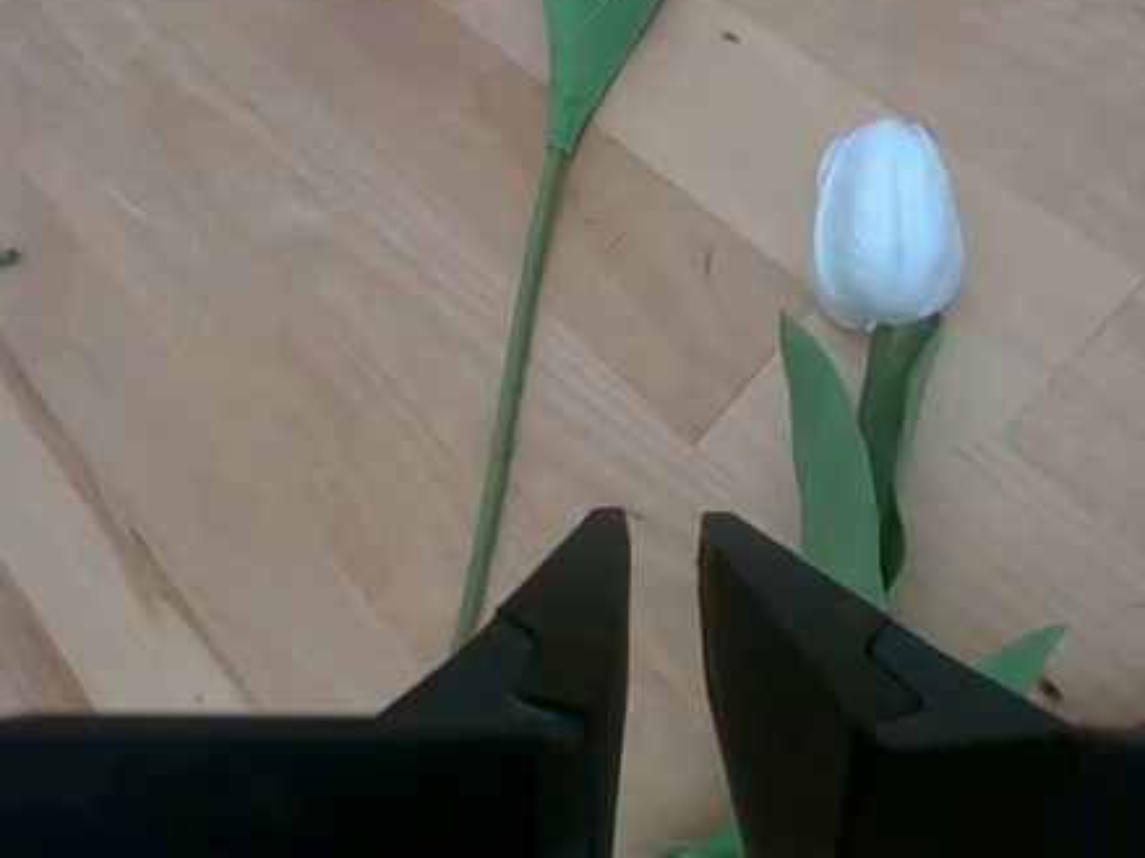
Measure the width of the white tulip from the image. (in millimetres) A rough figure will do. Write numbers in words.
Thirty millimetres
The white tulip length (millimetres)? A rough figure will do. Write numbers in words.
Forty-four millimetres
